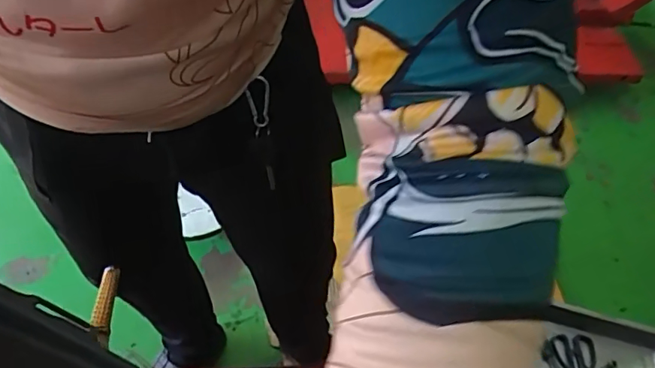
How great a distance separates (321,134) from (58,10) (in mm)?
374

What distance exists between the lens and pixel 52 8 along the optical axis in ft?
0.808

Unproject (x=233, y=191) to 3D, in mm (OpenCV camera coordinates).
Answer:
(-109, 9, 598)

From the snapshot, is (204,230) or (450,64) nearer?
(450,64)

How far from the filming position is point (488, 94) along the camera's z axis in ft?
0.619

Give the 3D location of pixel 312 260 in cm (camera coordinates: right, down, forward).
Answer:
(-2.3, 12.0, 80.7)

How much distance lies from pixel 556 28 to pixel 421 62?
5.1cm

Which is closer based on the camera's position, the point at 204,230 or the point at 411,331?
the point at 411,331

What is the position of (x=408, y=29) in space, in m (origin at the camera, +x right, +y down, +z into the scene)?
(0.030, -0.057, 0.191)

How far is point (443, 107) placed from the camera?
196 mm

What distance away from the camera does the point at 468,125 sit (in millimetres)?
196

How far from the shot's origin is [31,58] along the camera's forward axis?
319 mm

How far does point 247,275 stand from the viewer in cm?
131.7

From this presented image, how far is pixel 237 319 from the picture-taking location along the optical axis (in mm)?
1247

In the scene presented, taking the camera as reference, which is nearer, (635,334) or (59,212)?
(59,212)

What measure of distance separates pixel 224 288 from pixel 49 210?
2.228 feet

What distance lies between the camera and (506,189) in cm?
18.9

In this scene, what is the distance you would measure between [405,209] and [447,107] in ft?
0.140

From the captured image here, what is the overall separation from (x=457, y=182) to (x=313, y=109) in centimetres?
38.9

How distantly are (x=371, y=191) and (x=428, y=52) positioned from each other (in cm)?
6.7

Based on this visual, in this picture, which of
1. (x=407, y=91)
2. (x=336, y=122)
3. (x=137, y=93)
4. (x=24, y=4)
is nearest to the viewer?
(x=407, y=91)

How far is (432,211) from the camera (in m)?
0.196

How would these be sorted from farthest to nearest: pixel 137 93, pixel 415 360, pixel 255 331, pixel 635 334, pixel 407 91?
pixel 255 331 > pixel 635 334 > pixel 137 93 > pixel 407 91 > pixel 415 360
